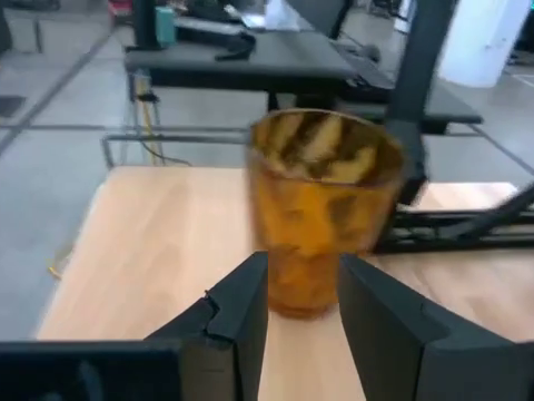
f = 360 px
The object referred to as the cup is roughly 12.8 cm long.
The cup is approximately 7.0 cm in width.
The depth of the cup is 22.9 cm.
